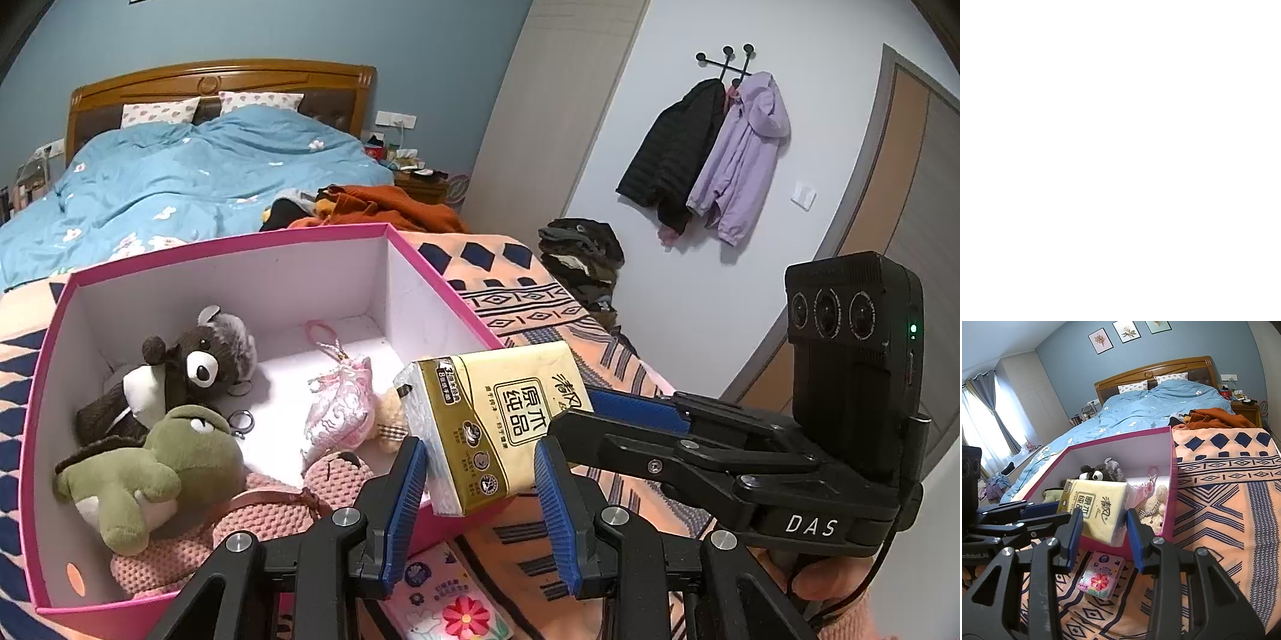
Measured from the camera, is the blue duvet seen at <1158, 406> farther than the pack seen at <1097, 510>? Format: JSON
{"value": true}

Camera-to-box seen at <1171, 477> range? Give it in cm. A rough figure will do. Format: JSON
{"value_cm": 19}

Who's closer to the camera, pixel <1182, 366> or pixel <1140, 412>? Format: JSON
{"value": "pixel <1140, 412>"}

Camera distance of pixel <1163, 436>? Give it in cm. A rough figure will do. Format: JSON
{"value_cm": 31}

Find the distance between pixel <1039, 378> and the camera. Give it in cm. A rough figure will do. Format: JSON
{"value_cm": 201}

